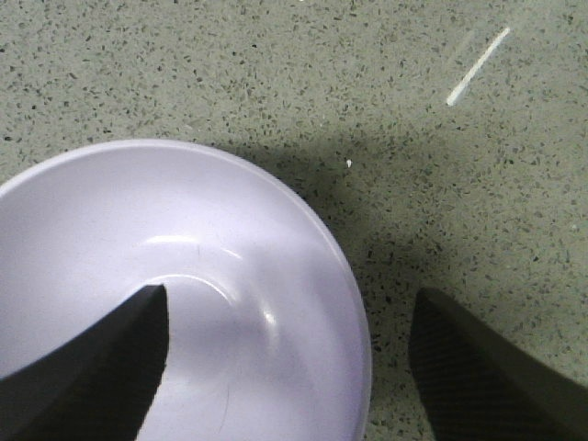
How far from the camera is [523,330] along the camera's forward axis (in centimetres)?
20.4

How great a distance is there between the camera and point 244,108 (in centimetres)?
21.2

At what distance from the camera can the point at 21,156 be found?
0.198m

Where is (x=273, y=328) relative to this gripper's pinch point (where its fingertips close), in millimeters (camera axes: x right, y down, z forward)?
(-9, 18, 59)

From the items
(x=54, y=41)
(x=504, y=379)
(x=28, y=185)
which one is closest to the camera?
(x=504, y=379)

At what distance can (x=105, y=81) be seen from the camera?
0.209 meters

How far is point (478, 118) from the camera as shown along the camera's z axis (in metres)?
0.224

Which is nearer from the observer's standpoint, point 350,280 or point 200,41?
point 350,280

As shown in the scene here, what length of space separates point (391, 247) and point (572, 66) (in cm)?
13.7

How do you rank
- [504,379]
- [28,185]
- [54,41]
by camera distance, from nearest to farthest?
1. [504,379]
2. [28,185]
3. [54,41]

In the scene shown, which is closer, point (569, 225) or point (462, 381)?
point (462, 381)

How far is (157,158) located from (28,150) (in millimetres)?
83

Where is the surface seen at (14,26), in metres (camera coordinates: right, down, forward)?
(-0.129, -0.083, 0.211)

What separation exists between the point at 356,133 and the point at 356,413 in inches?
4.92

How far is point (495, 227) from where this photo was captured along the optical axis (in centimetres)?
21.2

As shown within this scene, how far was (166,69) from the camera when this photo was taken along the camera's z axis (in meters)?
0.213

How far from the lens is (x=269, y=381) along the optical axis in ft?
0.576

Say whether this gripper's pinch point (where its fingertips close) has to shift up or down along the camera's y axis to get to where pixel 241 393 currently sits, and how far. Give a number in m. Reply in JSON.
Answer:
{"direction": "down", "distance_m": 0.043}

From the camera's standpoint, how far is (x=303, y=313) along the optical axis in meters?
0.169

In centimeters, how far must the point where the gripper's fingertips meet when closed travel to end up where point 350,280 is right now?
2.9

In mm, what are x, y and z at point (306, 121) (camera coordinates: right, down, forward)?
(5, -40, 214)

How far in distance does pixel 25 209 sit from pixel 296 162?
0.358 ft

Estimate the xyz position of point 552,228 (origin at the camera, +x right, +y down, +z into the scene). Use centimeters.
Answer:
(11.9, 1.0, 21.5)

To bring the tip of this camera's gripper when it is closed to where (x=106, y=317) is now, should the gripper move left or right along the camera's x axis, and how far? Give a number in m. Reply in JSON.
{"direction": "left", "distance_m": 0.040}

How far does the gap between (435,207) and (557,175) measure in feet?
0.208

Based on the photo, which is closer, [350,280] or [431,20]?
[350,280]

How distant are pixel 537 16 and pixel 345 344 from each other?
204 millimetres
